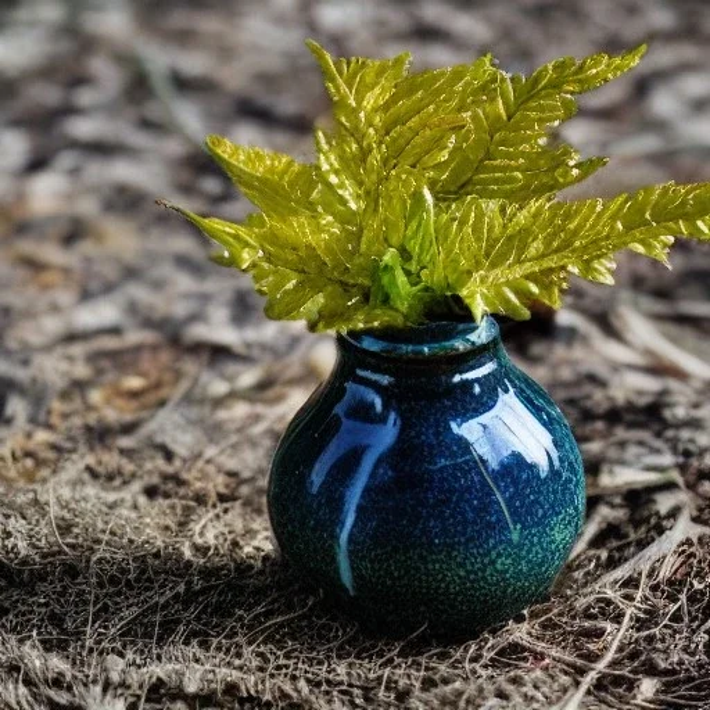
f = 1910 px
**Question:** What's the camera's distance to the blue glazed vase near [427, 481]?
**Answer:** 472 mm, roughly.

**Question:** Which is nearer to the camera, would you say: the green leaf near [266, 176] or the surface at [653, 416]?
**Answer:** The green leaf near [266, 176] is in front.

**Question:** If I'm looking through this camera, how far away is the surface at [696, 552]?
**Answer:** The surface at [696, 552] sits about 529 mm away.

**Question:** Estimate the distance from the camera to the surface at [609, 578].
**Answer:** 523 mm from the camera.

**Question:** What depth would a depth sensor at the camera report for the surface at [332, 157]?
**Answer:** It's roughly 476 mm from the lens.

